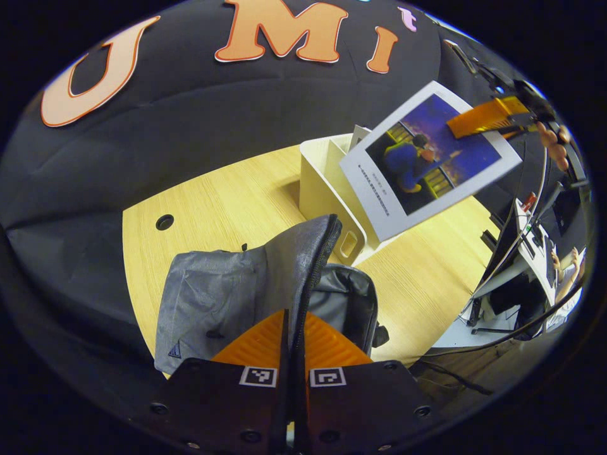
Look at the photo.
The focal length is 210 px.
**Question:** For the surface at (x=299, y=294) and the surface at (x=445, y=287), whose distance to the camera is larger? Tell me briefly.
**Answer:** I think the surface at (x=445, y=287).

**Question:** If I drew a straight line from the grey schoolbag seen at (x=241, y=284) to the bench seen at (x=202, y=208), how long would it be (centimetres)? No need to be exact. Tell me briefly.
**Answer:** 29 centimetres or so.

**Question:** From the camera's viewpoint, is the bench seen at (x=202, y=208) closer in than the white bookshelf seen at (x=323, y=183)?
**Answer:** no

